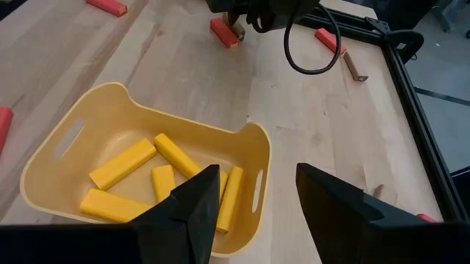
If I'm the end effector, what's the offset to the red block @ (228,37) from my fingertips in centimetres? Reply in plain English. Answer: About 2.7 centimetres to the left, 6.9 centimetres up and 38.7 centimetres forward.
What is the projected distance from the fingertips to the yellow tray @ (106,121) along the approach direction in centimetres? Reply in plain English. Answer: Still 16.7 centimetres.
Quick one: lateral offset from the jaws to the yellow tray @ (106,121) in centimetres? Reply in plain English. Answer: Around 16.2 centimetres to the left.
what's the side-to-side gap from the fingers to the yellow block @ (108,174)
Measure in centimetres. Reply in plain English. Answer: I'd say 15.2 centimetres to the left.
How far does the hand need to go straight ahead to be even with the yellow block @ (108,174) in centimetres? Reply in plain English. Answer: Close to 13.1 centimetres.
What vertical jog, in the tool frame, puts the fingertips in line with the yellow block @ (108,174) in centimetres? Reply in plain English. Answer: 7.9 centimetres down in the tool frame.
